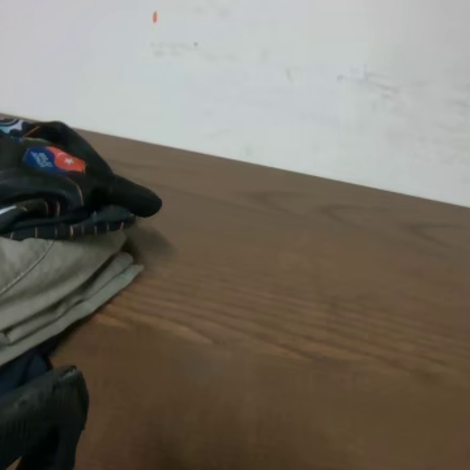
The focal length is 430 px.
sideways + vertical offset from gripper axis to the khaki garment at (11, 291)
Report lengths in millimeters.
left by 156, down by 61

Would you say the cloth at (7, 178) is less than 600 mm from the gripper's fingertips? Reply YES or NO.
YES

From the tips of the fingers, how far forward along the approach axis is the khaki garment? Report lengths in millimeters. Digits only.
128

